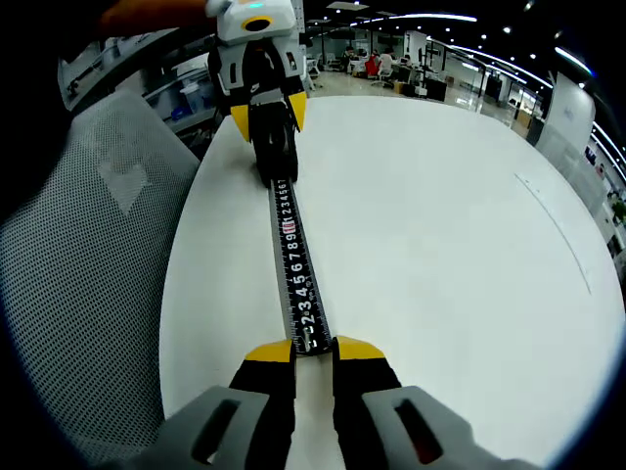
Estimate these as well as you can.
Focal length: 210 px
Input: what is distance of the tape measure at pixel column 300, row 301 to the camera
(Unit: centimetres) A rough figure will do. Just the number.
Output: 13
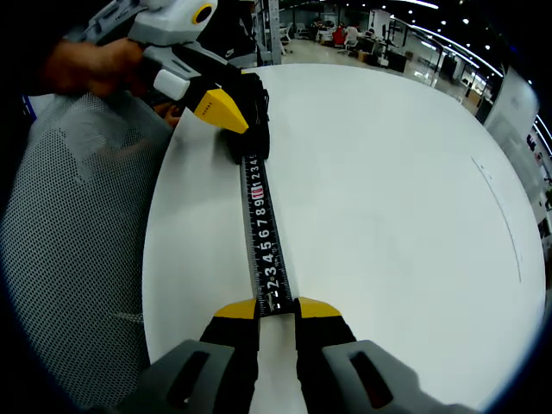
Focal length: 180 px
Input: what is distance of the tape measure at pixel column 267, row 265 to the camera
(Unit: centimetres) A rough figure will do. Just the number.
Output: 13
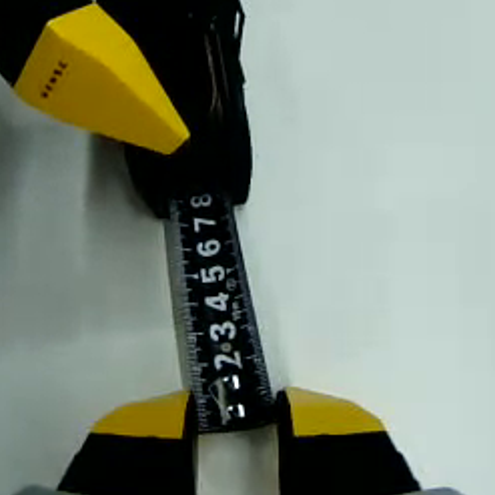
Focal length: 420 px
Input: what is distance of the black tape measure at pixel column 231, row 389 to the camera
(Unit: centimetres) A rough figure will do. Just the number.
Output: 11
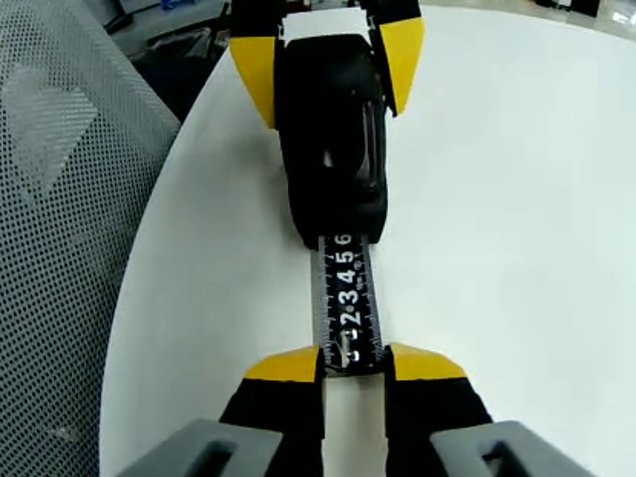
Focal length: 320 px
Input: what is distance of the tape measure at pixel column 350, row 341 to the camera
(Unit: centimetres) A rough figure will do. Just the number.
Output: 11
